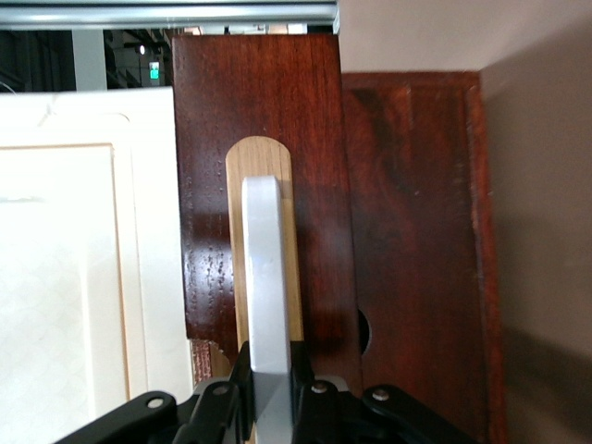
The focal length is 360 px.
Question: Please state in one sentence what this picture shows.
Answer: The picture shows a robotic gripper in front of a glossy, dark reddish-brown wooden panel, with a light-coloured bar and a pale strip with a rounded end before it and a white panelled surface to the left.

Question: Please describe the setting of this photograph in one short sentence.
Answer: The setting is an indoor space with wooden panels beside a plain wall.

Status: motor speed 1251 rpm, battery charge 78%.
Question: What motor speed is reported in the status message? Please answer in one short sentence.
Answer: The reported motor speed is 1251 rpm.

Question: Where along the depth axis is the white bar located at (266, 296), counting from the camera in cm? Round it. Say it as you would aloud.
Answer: Fifteen centimetres

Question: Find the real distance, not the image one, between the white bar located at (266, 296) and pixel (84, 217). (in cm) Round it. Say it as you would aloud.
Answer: Fifteen centimetres

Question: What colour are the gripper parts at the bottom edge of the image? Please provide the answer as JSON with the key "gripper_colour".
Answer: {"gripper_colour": "black"}

